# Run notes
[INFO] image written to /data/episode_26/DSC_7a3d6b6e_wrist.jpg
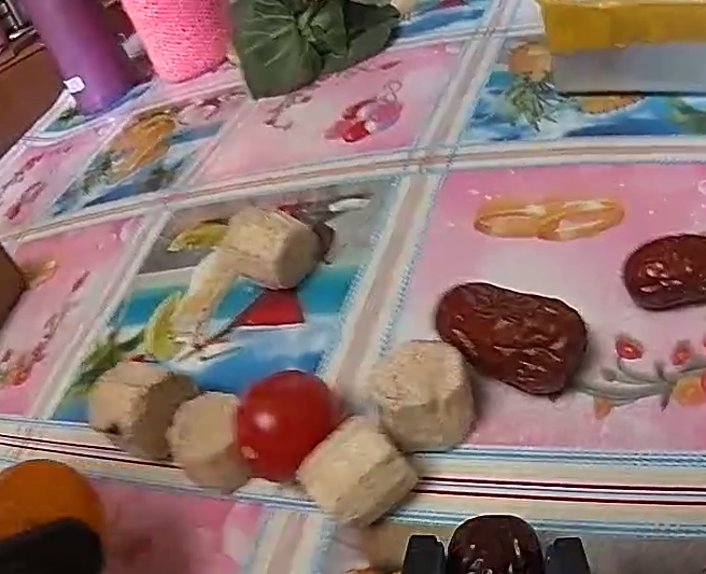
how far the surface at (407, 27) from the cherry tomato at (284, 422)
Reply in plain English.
The distance of the surface at (407, 27) from the cherry tomato at (284, 422) is about 13.0 inches.

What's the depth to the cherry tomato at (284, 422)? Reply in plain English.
The depth of the cherry tomato at (284, 422) is 6.7 inches.

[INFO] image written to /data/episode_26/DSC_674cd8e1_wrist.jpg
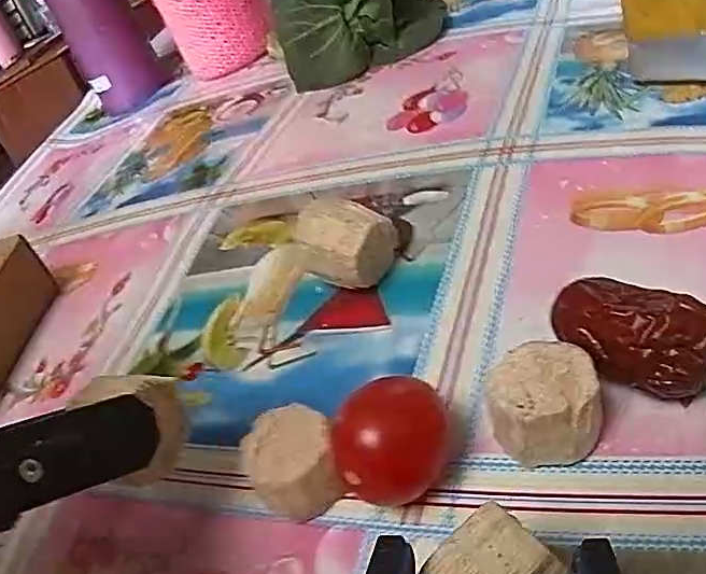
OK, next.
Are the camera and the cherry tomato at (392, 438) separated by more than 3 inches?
yes

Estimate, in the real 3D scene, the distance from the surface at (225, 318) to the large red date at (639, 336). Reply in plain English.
The 3D distance between the surface at (225, 318) and the large red date at (639, 336) comes to 6.1 inches.

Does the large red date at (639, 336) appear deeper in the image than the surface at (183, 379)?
no

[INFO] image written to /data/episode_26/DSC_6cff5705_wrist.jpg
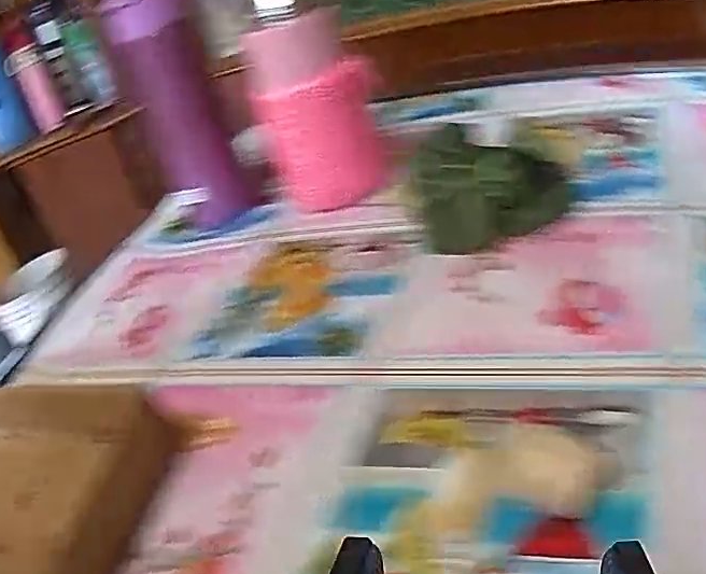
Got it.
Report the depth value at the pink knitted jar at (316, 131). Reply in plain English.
The camera sees the pink knitted jar at (316, 131) at a depth of 18.0 inches.

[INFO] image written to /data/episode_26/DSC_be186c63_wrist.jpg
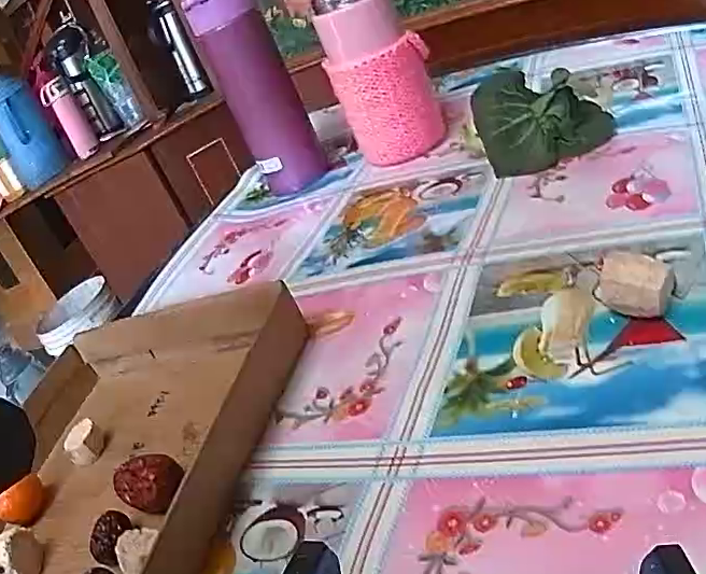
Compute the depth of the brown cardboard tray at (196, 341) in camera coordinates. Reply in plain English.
The depth at the brown cardboard tray at (196, 341) is 16.6 inches.

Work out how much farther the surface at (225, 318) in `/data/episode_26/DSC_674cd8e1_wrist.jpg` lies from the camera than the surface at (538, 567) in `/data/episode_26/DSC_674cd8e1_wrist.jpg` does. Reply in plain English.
Along the optical axis, the surface at (225, 318) in `/data/episode_26/DSC_674cd8e1_wrist.jpg` is offset behind the surface at (538, 567) in `/data/episode_26/DSC_674cd8e1_wrist.jpg` by 5.9 inches.

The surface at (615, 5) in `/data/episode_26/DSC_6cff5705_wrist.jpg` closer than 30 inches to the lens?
no

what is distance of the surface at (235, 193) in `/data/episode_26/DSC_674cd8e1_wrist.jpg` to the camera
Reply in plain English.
The surface at (235, 193) in `/data/episode_26/DSC_674cd8e1_wrist.jpg` sits 12.5 inches from the camera.

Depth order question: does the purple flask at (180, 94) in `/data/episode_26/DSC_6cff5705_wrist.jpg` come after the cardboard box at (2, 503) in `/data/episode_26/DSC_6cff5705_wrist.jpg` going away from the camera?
yes

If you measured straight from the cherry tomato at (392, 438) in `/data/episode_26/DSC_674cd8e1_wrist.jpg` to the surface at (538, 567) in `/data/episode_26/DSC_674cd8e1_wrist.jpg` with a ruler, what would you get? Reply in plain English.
A string stretched from the cherry tomato at (392, 438) in `/data/episode_26/DSC_674cd8e1_wrist.jpg` to the surface at (538, 567) in `/data/episode_26/DSC_674cd8e1_wrist.jpg` would measure 2.1 inches.

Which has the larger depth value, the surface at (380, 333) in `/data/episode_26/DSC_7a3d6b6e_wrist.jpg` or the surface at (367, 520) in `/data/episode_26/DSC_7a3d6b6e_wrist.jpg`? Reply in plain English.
Of the surface at (380, 333) in `/data/episode_26/DSC_7a3d6b6e_wrist.jpg` and the surface at (367, 520) in `/data/episode_26/DSC_7a3d6b6e_wrist.jpg`, the more distant from the viewpoint is the surface at (380, 333) in `/data/episode_26/DSC_7a3d6b6e_wrist.jpg`.

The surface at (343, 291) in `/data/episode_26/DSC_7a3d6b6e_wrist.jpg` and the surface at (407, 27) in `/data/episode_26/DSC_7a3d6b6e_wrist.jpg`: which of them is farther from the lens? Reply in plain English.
Looking at the surface at (343, 291) in `/data/episode_26/DSC_7a3d6b6e_wrist.jpg` and the surface at (407, 27) in `/data/episode_26/DSC_7a3d6b6e_wrist.jpg`, the one further back is the surface at (407, 27) in `/data/episode_26/DSC_7a3d6b6e_wrist.jpg`.

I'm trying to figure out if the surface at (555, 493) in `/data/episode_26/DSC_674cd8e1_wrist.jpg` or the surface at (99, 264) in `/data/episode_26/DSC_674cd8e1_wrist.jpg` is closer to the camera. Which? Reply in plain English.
In the comparison between the surface at (555, 493) in `/data/episode_26/DSC_674cd8e1_wrist.jpg` and the surface at (99, 264) in `/data/episode_26/DSC_674cd8e1_wrist.jpg`, the closer to the camera is the surface at (555, 493) in `/data/episode_26/DSC_674cd8e1_wrist.jpg`.

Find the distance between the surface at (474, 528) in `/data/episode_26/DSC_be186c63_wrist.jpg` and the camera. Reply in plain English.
The image puts the surface at (474, 528) in `/data/episode_26/DSC_be186c63_wrist.jpg` at a depth of 8.8 inches.

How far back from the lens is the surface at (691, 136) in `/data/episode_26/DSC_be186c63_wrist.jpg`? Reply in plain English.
The image puts the surface at (691, 136) in `/data/episode_26/DSC_be186c63_wrist.jpg` at a depth of 15.9 inches.

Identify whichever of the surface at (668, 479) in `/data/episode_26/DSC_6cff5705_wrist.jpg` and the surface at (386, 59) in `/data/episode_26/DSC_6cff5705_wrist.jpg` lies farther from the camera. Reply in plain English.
Comparing the surface at (668, 479) in `/data/episode_26/DSC_6cff5705_wrist.jpg` with the surface at (386, 59) in `/data/episode_26/DSC_6cff5705_wrist.jpg`, the object at greater depth is the surface at (386, 59) in `/data/episode_26/DSC_6cff5705_wrist.jpg`.

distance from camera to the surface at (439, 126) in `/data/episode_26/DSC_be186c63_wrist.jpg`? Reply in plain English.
Seen from the camera, the surface at (439, 126) in `/data/episode_26/DSC_be186c63_wrist.jpg` lies at a depth of 22.0 inches.

